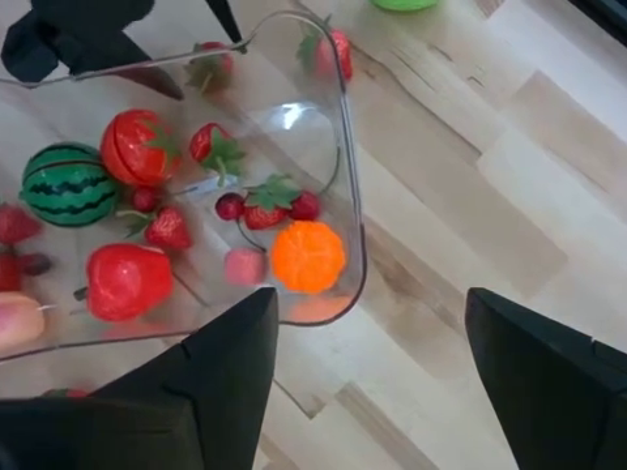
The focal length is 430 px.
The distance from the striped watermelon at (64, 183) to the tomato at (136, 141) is 5.6 centimetres.
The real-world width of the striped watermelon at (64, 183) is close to 5.4 centimetres.
